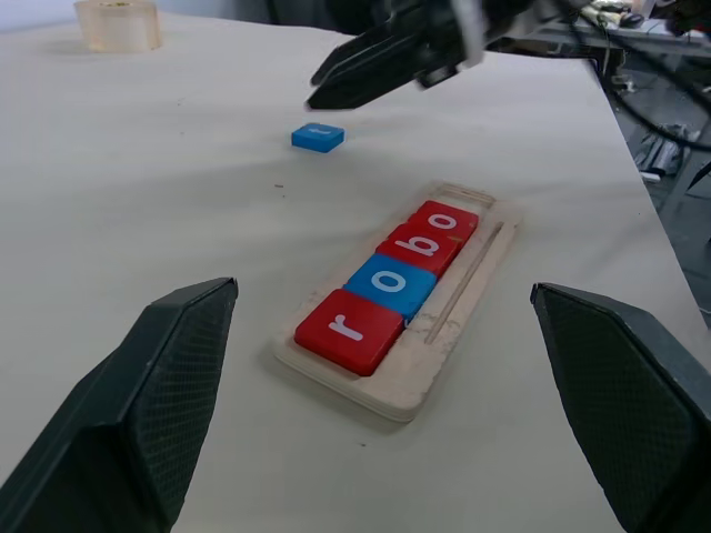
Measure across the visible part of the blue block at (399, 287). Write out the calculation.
Real size ≈ 3.3 cm
Endpoints: (361, 267), (425, 300)
Size in pixels = √((425 − 361)² + (300 − 267)²) = 72 px
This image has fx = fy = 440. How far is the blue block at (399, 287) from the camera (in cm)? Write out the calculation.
Distance from the camera = focal length × real size / size in pixels = 440 × 3.3 / 72 = 20.2 cm
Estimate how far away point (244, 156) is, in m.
0.32
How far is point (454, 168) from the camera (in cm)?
32.4
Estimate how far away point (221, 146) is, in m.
0.33
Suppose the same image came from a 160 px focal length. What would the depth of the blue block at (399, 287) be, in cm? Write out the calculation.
Distance from the camera = focal length × real size / size in pixels = 160 × 3.3 / 72 = 7.3 cm
